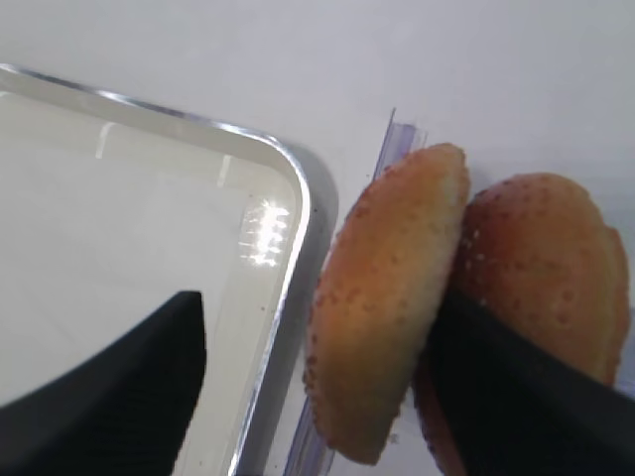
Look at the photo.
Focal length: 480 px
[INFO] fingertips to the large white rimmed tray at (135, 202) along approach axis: 4 inches.
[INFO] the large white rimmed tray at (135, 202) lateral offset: Left by 3 inches.
